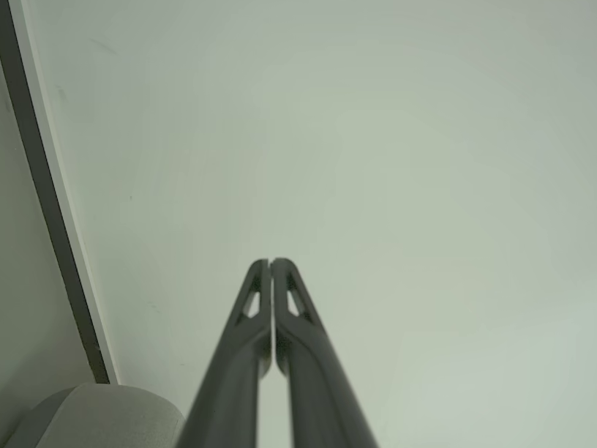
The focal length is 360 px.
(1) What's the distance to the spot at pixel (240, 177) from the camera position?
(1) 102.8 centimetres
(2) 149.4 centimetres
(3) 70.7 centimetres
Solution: (3) 70.7 centimetres
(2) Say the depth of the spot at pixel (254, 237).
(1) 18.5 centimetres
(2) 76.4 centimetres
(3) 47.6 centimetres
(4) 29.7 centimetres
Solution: (2) 76.4 centimetres
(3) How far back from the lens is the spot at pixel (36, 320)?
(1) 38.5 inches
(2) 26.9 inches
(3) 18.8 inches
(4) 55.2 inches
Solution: (2) 26.9 inches
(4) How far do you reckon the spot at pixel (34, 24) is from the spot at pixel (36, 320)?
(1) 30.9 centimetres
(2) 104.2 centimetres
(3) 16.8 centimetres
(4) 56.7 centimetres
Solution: (4) 56.7 centimetres
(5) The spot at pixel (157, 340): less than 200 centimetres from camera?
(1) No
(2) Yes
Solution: (2) Yes
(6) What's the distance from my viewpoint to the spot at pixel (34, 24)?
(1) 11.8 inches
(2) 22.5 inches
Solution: (2) 22.5 inches
